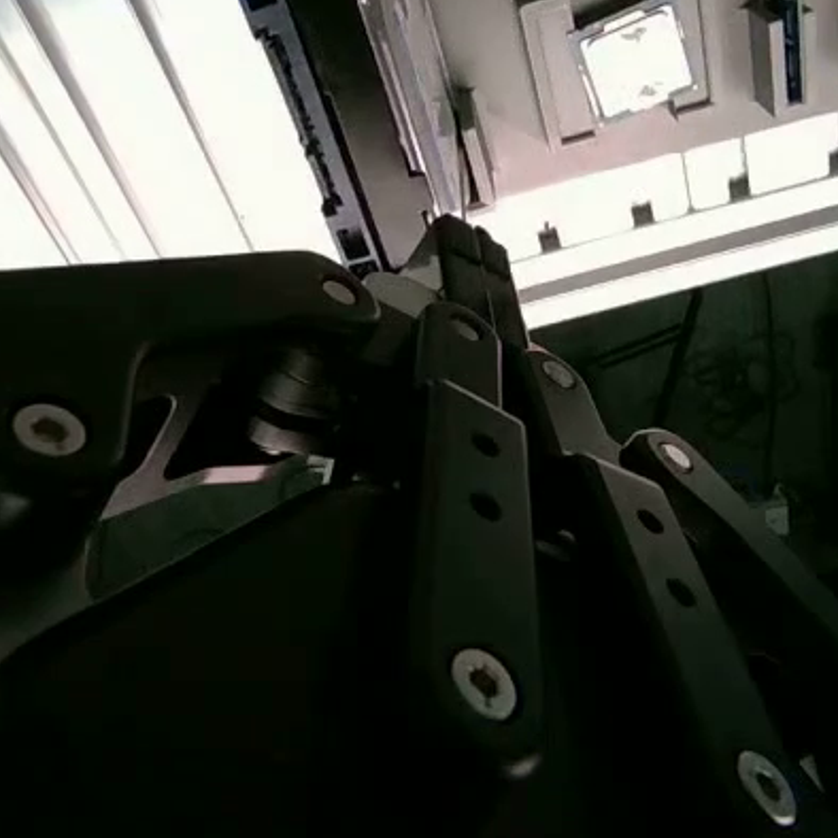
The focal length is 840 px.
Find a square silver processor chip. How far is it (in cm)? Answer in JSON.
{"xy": [632, 54], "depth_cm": 29.5}
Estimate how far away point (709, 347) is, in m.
1.379
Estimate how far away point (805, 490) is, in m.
1.578
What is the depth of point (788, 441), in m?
1.504
